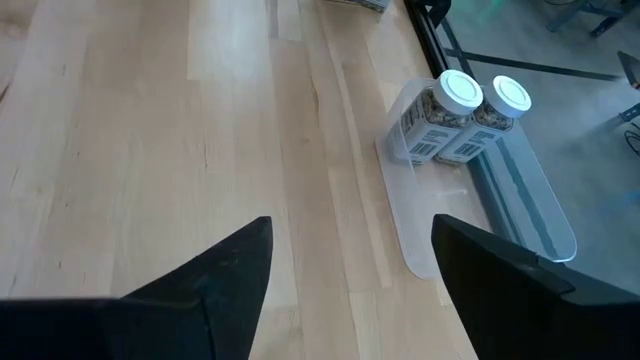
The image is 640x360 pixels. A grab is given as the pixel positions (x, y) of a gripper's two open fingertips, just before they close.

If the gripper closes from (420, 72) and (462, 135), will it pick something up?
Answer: Yes

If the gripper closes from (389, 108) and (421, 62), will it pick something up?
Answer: No

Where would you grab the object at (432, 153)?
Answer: [[401, 83], [468, 144]]

